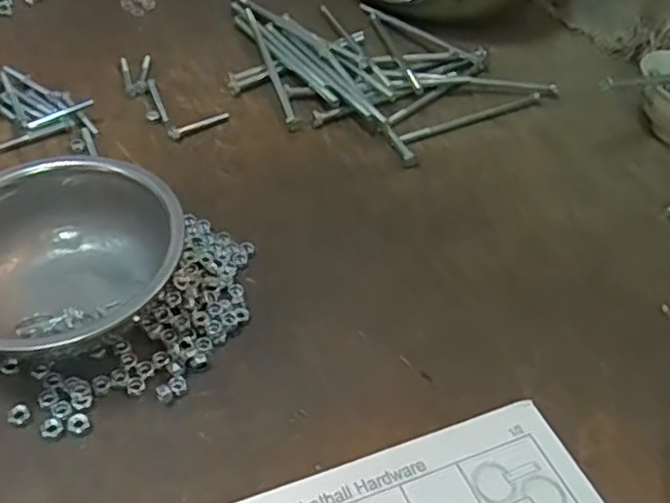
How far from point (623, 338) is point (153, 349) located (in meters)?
0.379

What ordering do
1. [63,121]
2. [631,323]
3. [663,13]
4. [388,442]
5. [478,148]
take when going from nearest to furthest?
[388,442]
[631,323]
[63,121]
[478,148]
[663,13]

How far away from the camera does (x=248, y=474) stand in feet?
1.365

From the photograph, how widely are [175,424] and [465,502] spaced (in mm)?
192

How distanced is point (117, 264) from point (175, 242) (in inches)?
3.44

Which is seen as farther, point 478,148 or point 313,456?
point 478,148

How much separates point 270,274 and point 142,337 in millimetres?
119

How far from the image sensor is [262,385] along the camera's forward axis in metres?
0.462

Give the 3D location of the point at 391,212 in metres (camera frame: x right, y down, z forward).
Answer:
(0.053, -0.037, 0.621)

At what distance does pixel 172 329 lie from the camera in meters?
0.474

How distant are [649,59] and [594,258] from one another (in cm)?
32.0

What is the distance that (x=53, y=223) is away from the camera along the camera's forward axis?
51.8 centimetres

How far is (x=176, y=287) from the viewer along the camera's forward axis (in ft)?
1.639

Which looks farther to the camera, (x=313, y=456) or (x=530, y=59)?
(x=530, y=59)

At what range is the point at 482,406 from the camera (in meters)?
0.484

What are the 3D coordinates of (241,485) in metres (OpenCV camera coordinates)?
(-0.059, 0.148, 0.410)

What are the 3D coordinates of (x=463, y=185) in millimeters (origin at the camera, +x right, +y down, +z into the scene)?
(129, -67, 672)

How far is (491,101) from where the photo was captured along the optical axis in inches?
31.25

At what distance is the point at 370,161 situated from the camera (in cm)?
66.9

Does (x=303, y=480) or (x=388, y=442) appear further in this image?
(x=388, y=442)

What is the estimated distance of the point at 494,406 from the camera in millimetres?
484

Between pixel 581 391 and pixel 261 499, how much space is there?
266 millimetres

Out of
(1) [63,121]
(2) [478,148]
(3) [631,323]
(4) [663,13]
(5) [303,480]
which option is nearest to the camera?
(5) [303,480]
